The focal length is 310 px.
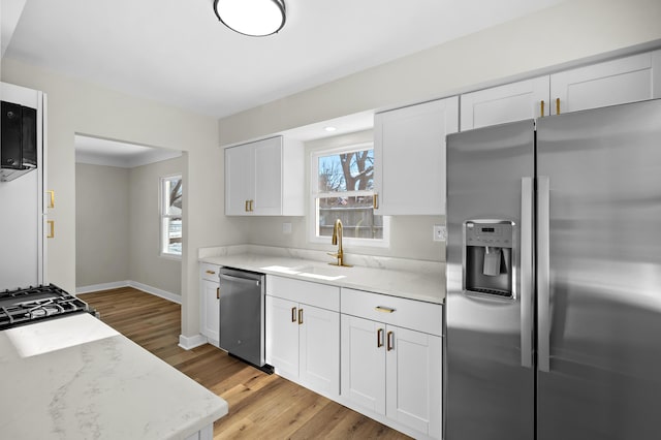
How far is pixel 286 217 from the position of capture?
351cm

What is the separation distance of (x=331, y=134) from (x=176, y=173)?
3.16 metres

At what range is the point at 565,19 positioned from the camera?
1585mm

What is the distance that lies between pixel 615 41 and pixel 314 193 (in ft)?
7.90

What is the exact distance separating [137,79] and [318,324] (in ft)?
7.91

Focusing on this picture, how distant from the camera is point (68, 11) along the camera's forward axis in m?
1.71

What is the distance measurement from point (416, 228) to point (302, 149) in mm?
1468

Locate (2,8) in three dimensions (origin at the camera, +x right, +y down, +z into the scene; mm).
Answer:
(-1559, -1004, 1495)

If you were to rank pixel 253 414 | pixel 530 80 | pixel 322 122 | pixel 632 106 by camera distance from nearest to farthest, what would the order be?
pixel 632 106, pixel 530 80, pixel 253 414, pixel 322 122

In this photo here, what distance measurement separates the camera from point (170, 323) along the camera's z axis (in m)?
4.00

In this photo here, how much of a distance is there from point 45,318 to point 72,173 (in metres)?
1.56

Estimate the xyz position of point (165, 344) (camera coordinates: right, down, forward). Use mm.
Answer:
(-1753, 1324, 3346)

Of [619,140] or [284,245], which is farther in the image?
[284,245]

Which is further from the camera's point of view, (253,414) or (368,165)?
(368,165)

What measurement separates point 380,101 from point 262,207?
1601 millimetres

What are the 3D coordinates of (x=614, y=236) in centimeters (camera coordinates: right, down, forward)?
(106, 6, 117)

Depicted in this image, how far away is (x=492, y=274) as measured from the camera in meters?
1.42

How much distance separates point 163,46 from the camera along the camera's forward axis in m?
2.05

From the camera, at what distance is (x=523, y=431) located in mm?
1357

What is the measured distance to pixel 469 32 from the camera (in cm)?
184

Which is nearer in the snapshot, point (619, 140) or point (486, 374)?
point (619, 140)

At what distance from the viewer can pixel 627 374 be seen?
1.16 metres

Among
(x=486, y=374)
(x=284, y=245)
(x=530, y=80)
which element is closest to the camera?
(x=486, y=374)
